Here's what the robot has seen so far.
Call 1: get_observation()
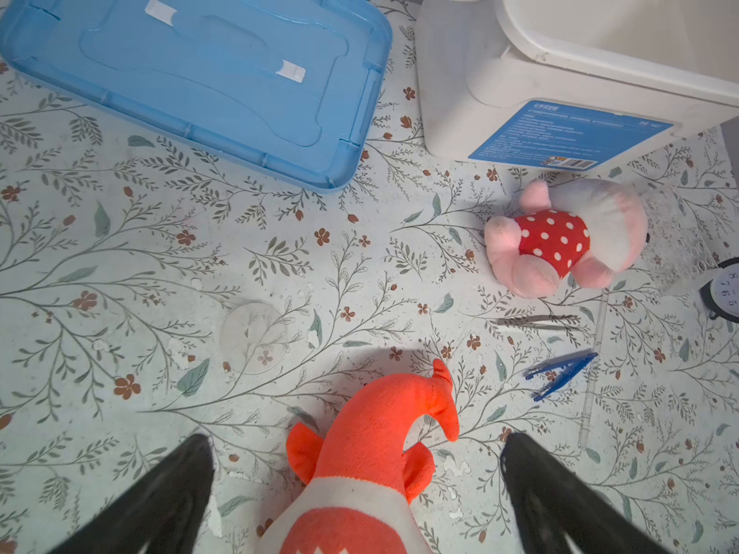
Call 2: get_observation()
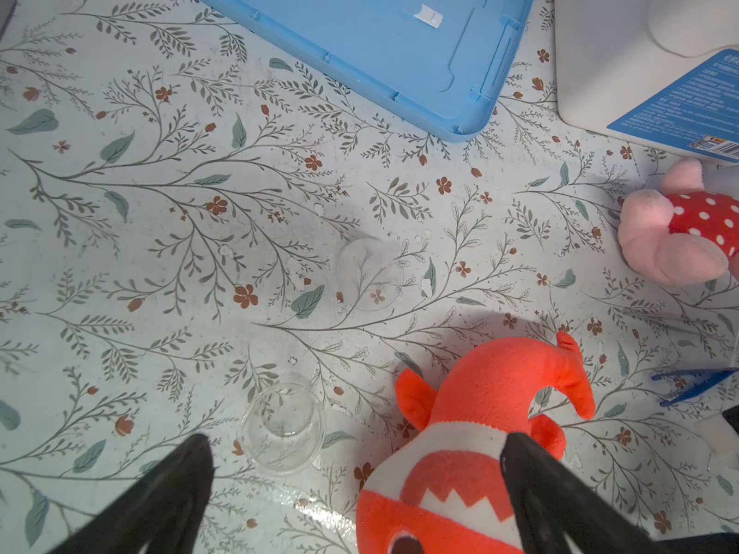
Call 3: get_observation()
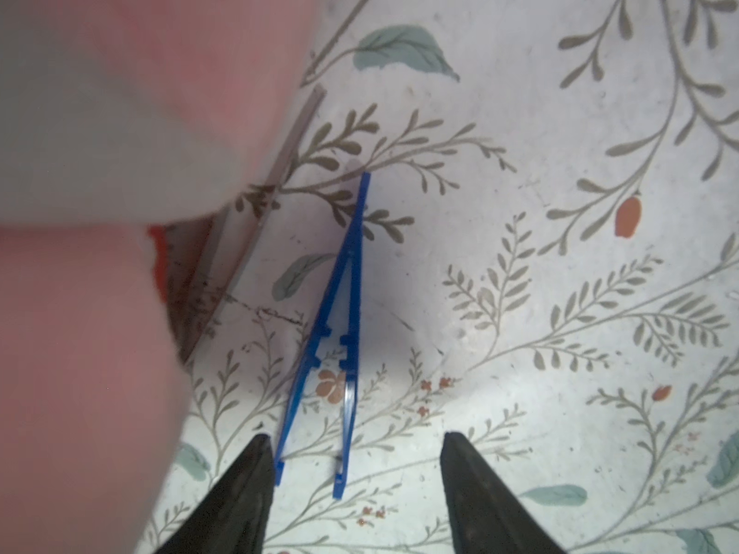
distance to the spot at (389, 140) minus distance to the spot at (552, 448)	-29mm
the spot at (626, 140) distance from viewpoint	87mm
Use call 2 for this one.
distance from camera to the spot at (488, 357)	235mm
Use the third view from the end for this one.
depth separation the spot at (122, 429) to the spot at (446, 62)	67mm
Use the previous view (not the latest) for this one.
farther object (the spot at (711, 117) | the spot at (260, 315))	the spot at (711, 117)
